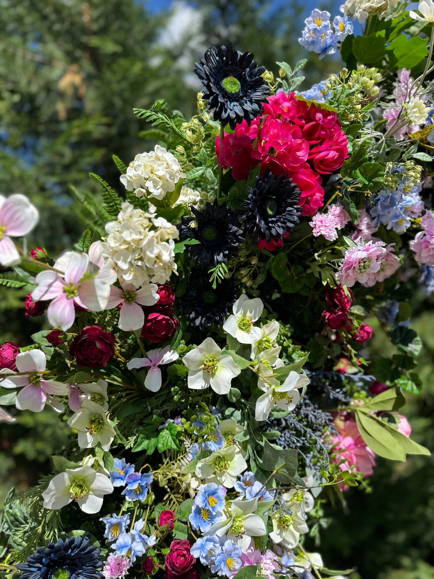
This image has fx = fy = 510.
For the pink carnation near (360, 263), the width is 0.07 metres.
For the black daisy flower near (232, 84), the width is 0.10 metres.
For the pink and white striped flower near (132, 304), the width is 0.06 metres.
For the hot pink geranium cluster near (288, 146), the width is 0.16 metres.
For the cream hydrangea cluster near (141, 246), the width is 0.09 metres.
